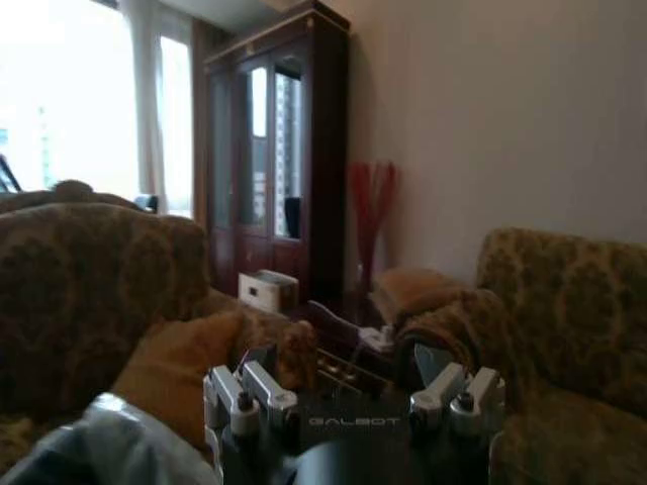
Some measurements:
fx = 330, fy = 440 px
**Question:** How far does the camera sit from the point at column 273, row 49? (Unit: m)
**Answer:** About 2.58 m

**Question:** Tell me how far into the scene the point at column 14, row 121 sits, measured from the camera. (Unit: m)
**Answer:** About 2.60 m

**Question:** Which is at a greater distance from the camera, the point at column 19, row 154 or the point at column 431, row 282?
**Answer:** The point at column 19, row 154

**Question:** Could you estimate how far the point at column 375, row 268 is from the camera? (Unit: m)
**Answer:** About 2.50 m

